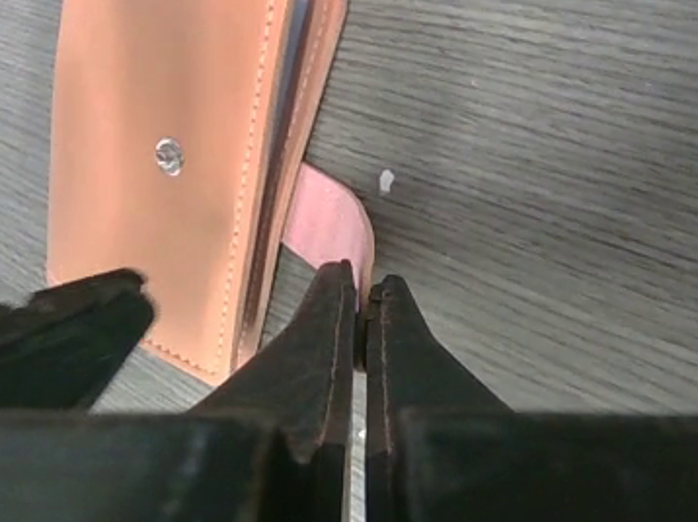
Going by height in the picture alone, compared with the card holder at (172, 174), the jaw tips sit lower.
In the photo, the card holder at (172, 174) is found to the left of the gripper.
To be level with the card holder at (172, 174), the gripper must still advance 0.037 meters.
